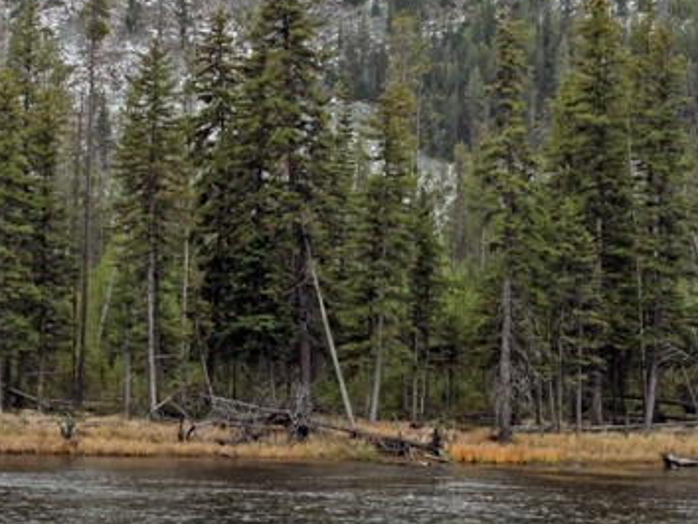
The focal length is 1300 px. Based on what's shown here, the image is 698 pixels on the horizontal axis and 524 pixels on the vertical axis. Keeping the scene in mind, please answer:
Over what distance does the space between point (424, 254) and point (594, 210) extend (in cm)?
1071

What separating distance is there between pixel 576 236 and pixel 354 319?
11.6 metres

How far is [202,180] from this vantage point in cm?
6212

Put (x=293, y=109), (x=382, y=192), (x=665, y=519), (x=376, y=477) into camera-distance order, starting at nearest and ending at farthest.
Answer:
1. (x=665, y=519)
2. (x=376, y=477)
3. (x=293, y=109)
4. (x=382, y=192)

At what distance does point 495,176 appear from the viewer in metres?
57.3

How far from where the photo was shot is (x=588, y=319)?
205 ft

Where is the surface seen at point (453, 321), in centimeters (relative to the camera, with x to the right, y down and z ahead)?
(598, 341, 7472)

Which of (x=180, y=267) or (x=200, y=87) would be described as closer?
(x=200, y=87)

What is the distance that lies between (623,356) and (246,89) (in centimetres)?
2518

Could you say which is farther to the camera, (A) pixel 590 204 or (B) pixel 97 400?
(B) pixel 97 400

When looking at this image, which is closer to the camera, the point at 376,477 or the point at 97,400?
the point at 376,477

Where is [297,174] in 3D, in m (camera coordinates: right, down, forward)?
(-2.23, -3.76, 56.51)

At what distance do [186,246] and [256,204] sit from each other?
37.9 feet

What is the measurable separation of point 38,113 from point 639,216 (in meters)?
30.2

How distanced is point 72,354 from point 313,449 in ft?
102

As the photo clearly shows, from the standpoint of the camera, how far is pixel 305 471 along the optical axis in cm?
4483

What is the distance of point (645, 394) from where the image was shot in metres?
70.8

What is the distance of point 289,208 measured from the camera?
5620 cm

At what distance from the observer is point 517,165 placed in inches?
2295

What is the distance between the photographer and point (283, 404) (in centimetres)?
6465

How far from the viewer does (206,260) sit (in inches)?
2495

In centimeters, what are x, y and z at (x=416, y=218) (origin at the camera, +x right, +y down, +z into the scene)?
(358, -231, 6998)

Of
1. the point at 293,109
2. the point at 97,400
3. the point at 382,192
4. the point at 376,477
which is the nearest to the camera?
the point at 376,477
